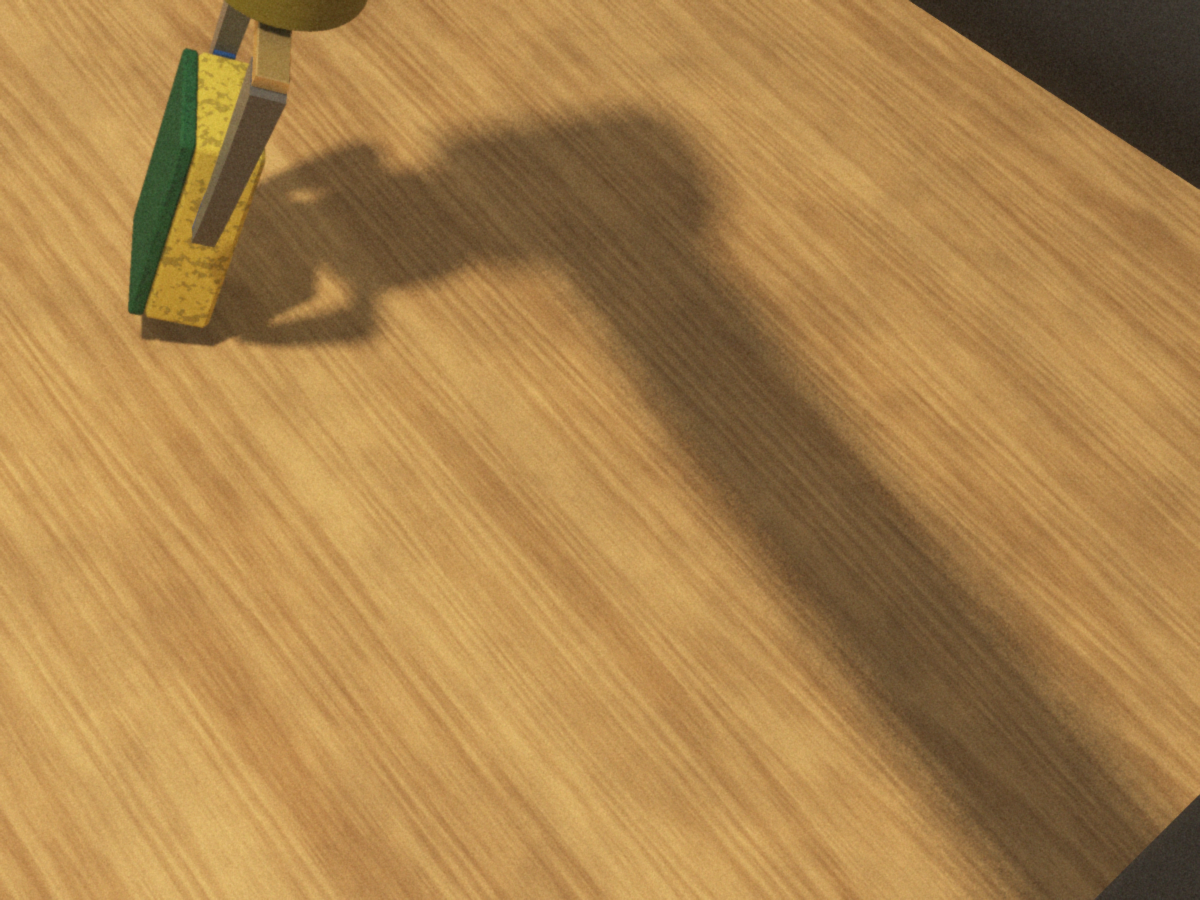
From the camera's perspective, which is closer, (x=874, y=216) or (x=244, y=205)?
(x=244, y=205)

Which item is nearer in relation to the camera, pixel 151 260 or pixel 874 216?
pixel 151 260

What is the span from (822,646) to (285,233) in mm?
303

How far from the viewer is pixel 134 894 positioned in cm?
60.1

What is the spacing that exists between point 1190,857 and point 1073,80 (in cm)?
11.4

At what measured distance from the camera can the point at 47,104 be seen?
84.3 centimetres

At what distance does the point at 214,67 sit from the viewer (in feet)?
2.35

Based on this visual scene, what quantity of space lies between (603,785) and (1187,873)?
0.41 m

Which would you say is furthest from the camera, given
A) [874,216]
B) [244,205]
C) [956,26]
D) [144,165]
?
[874,216]

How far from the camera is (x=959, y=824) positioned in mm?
686

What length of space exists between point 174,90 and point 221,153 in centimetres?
8.1

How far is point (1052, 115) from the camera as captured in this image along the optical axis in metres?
1.00

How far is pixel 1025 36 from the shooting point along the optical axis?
269 mm

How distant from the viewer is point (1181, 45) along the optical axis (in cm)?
23.6

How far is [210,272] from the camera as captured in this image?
728mm

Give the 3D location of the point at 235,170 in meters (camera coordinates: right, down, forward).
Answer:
(-0.129, -0.099, 0.649)

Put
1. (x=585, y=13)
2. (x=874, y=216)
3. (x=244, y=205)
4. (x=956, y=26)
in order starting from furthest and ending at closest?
(x=585, y=13) → (x=874, y=216) → (x=244, y=205) → (x=956, y=26)

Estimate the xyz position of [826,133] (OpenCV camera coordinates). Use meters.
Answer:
(0.118, -0.165, 0.951)

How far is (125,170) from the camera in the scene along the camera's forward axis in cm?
82.5

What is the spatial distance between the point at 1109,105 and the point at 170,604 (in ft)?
1.61

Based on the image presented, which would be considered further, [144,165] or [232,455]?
[144,165]

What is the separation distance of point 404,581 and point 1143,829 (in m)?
0.30

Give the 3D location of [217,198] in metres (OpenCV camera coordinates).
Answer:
(-0.139, -0.091, 0.664)
